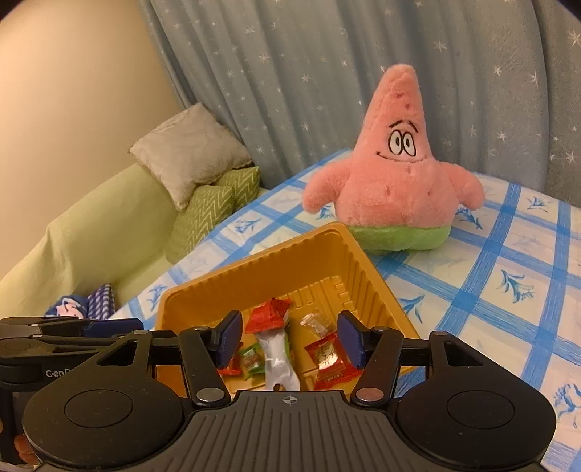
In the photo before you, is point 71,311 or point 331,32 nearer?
point 331,32

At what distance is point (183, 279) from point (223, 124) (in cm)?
99.8

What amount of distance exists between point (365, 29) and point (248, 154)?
2.741 ft

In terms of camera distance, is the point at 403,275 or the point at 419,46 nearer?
the point at 403,275

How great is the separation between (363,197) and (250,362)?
0.758 ft

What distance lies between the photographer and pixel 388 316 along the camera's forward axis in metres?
0.233

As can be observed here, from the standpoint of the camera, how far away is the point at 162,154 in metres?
1.051

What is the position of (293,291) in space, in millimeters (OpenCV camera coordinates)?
(4, 55, 373)

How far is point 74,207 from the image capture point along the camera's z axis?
0.992 m

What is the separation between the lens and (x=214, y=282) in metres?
0.353

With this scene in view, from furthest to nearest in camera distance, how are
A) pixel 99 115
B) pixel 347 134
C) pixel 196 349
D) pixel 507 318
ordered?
pixel 99 115, pixel 347 134, pixel 507 318, pixel 196 349

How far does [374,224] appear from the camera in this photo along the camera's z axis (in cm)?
31.2

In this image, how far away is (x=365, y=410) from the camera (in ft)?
0.178

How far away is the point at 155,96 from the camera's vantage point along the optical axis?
1.213 meters

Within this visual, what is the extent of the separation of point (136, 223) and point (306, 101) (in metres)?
0.915

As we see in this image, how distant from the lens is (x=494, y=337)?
0.733 ft

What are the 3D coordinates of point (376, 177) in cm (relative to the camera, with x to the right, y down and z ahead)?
(9.8, -8.4, 29.3)

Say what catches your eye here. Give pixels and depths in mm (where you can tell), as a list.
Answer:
- clear-wrapped sweet [315,323]
- golden plastic tray [182,301]: 360 mm
- white pouch [278,359]: 273 mm
